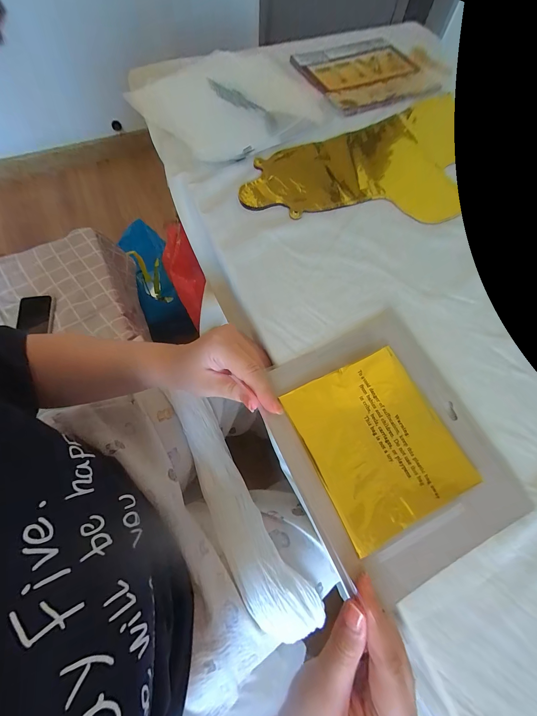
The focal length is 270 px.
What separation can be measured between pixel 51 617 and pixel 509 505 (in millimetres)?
347

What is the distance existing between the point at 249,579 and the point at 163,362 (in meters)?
0.294

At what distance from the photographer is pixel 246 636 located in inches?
13.15

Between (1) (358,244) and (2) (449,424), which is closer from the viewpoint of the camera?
(2) (449,424)

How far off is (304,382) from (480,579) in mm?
194

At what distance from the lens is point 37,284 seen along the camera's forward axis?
661mm

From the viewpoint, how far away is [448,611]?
195 millimetres

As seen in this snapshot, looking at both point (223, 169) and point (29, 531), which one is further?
point (223, 169)

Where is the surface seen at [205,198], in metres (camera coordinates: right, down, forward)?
(-0.076, -0.191, 0.329)

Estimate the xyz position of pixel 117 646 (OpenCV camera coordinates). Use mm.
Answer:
(-112, 214, 203)

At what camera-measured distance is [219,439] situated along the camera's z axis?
0.447m

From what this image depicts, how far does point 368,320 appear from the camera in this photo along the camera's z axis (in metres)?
0.278

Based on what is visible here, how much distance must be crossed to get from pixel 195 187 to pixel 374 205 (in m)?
0.224

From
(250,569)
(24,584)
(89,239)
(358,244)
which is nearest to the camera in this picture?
(24,584)

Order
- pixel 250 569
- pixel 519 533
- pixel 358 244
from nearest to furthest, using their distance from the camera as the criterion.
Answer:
pixel 519 533, pixel 358 244, pixel 250 569

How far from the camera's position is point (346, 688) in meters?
0.169

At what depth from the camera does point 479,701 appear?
6.99 inches

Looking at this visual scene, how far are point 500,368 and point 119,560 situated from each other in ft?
1.301

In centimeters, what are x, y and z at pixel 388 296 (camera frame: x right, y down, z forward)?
(12.7, -6.6, 29.1)

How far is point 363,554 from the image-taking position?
0.200 meters

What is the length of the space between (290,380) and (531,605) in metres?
0.238

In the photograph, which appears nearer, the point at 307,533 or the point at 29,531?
the point at 29,531

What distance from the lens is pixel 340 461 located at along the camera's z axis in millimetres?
224
